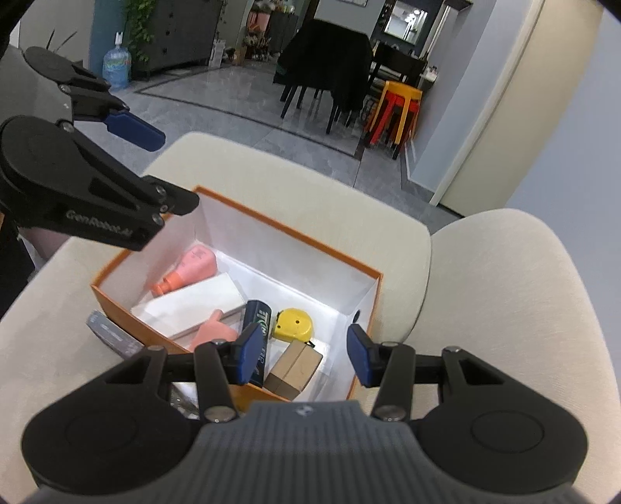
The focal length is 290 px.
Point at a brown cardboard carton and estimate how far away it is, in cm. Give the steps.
Location: (292, 371)
Edge pixels: (277, 360), (308, 381)
Span in pixels = √((308 − 277)² + (381 − 360)²) = 37 px
Real span ≈ 4.3 cm
Distance from the camera = focal length × real span / span in pixels = 290 × 4.3 / 37 = 33.7 cm
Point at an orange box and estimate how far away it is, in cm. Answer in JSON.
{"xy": [274, 264], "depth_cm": 43.2}
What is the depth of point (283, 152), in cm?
169.4
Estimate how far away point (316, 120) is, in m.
2.300
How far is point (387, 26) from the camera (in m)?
3.315
